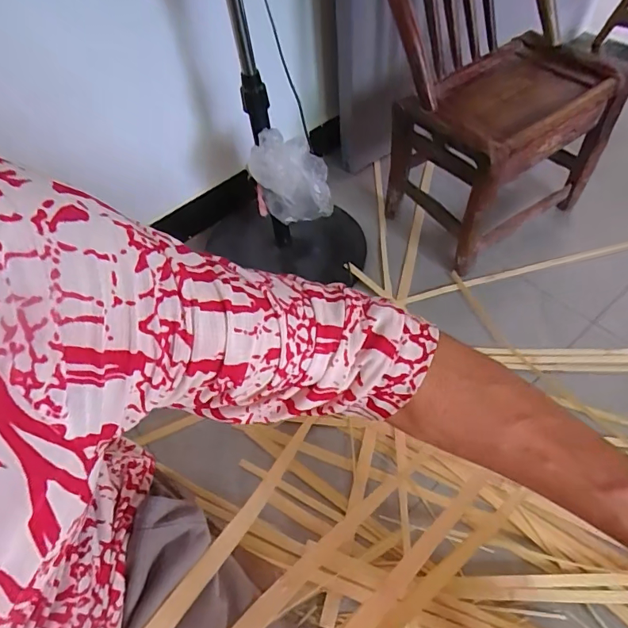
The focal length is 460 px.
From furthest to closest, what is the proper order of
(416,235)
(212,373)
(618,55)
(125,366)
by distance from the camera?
(618,55)
(416,235)
(212,373)
(125,366)

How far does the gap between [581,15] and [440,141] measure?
1.132 m

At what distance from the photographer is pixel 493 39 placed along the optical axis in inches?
39.27

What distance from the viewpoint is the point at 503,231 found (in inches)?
41.11

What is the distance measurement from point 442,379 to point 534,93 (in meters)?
0.959

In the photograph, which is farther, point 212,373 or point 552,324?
point 552,324

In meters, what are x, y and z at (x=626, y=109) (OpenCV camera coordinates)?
(0.823, -0.537, 1.234)

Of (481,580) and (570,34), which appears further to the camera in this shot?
(570,34)

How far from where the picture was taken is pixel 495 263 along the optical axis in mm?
1032

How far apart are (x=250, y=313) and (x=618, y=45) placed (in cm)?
195.7

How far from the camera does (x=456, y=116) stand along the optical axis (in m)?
0.932

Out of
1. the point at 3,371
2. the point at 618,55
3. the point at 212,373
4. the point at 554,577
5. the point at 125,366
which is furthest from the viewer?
the point at 618,55

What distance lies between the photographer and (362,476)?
0.790 metres

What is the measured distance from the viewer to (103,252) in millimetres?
182

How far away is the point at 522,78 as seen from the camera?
1001mm

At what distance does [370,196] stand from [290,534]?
86.9cm

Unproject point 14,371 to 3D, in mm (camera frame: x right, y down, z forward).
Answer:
(-109, 21, 166)

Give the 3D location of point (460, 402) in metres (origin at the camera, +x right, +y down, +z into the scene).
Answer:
(0.084, 0.051, 0.267)

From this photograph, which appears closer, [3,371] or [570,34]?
[3,371]

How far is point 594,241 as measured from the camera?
3.537 feet

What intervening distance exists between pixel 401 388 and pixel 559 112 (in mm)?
817

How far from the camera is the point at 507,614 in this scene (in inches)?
25.80

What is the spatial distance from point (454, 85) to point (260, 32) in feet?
1.472
